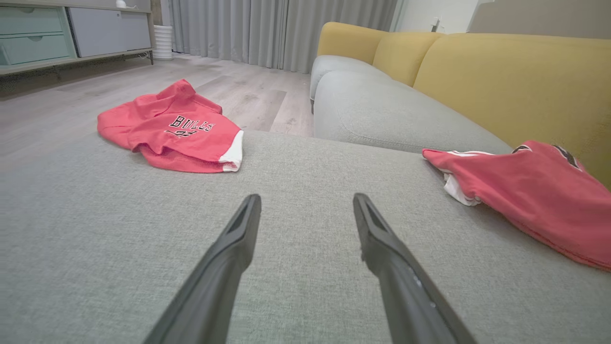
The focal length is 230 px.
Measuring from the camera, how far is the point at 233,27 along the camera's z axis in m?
3.157

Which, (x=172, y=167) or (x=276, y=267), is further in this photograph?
(x=172, y=167)

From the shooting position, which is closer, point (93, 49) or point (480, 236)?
point (480, 236)

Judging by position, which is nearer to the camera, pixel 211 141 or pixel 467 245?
pixel 467 245

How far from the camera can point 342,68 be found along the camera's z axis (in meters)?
1.592

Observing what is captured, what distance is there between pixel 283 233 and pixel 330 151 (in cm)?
19.3

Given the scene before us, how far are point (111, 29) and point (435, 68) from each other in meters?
2.410

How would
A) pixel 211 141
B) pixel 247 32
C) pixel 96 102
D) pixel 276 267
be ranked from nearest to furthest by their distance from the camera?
pixel 276 267 → pixel 211 141 → pixel 96 102 → pixel 247 32

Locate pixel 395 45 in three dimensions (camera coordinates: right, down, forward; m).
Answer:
(0.745, -1.146, 1.913)

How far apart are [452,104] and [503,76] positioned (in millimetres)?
259

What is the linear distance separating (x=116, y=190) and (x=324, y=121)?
28.01 inches

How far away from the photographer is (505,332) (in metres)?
0.155

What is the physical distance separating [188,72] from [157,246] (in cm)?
269.5

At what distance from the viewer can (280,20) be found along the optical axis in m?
3.102

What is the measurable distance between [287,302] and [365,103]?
704 millimetres

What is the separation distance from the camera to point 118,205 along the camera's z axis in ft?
0.668

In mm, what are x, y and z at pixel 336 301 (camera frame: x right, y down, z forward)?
(21, 81, 159)

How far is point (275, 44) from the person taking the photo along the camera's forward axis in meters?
3.252

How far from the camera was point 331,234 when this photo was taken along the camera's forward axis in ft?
0.673

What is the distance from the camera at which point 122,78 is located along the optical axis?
6.064ft

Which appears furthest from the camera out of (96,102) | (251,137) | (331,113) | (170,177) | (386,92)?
(96,102)

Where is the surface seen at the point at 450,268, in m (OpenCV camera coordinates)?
(0.120, 0.072, 0.192)

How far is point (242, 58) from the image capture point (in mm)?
3357
